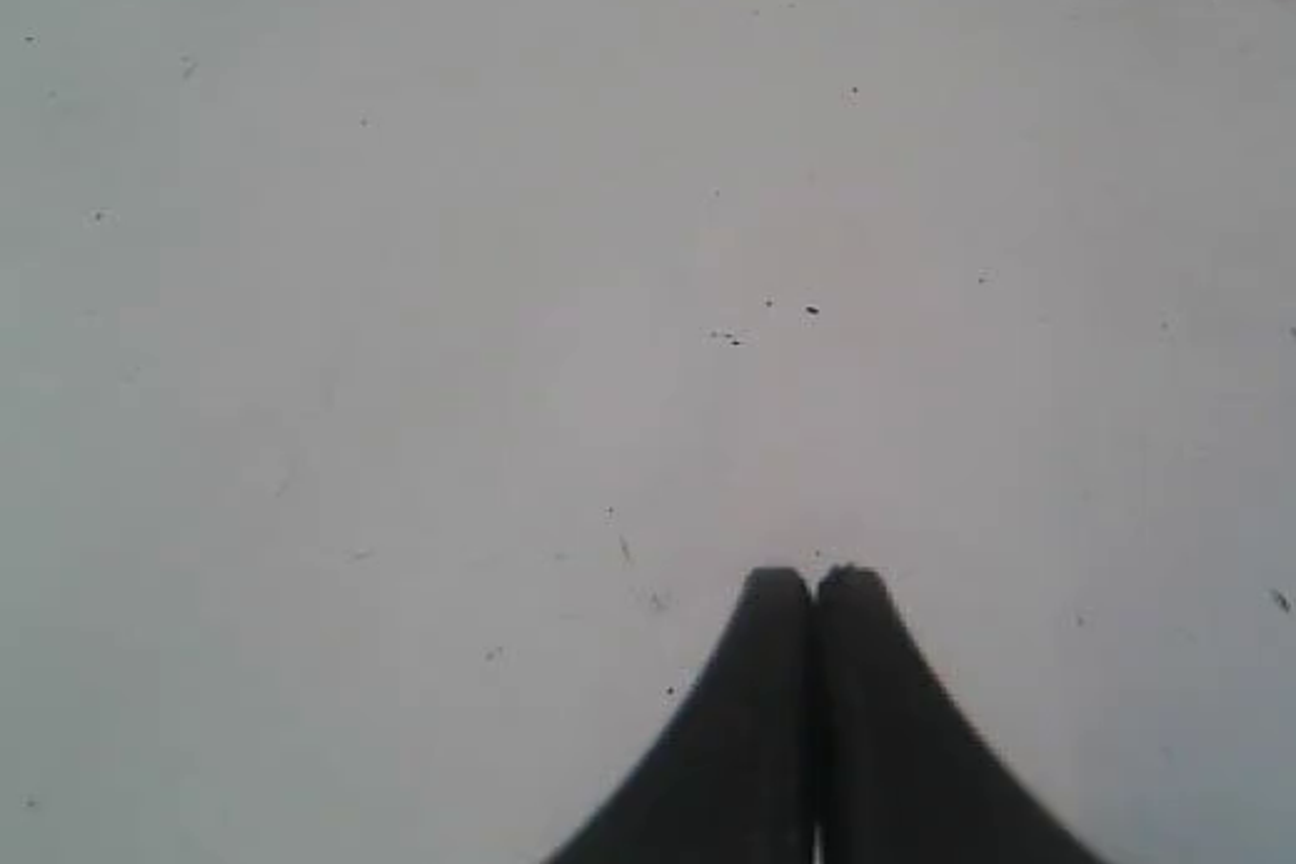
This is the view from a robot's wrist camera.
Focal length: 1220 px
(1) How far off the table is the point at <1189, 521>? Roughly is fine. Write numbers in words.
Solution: zero millimetres
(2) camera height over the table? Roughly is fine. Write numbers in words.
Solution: two hundred fourteen millimetres
